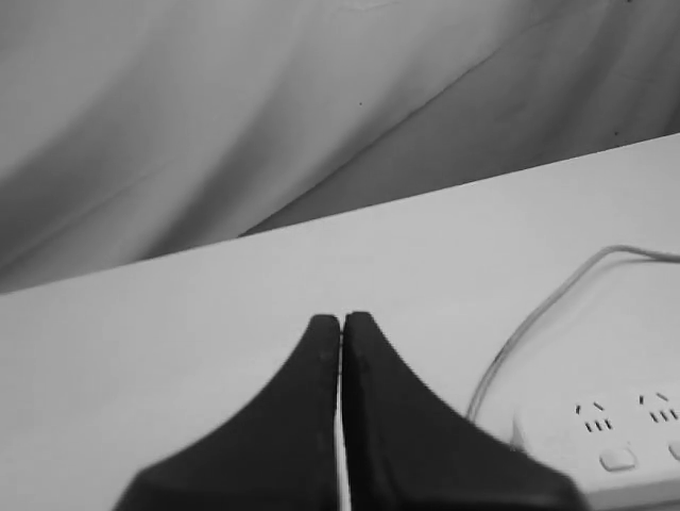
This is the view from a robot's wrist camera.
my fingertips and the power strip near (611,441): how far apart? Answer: about 284 millimetres
